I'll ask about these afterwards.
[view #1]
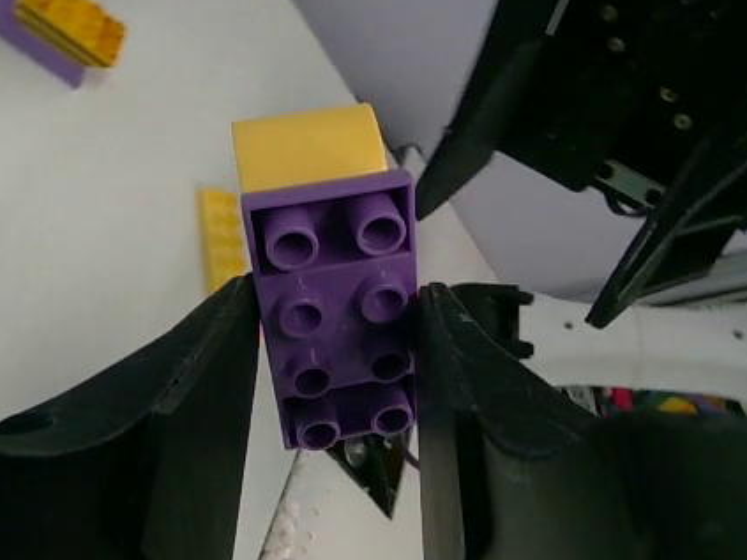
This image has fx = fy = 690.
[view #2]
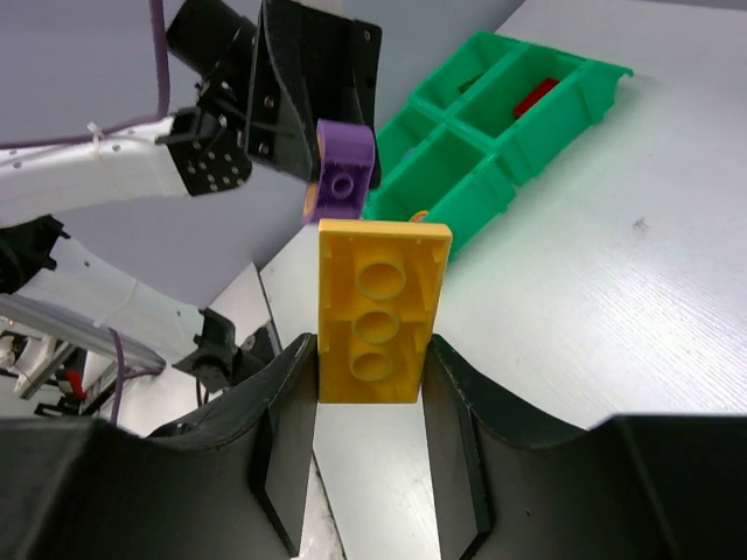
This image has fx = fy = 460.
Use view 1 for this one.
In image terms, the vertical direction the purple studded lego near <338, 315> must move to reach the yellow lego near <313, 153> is up.
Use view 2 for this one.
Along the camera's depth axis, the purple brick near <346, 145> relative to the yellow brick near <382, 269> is farther.
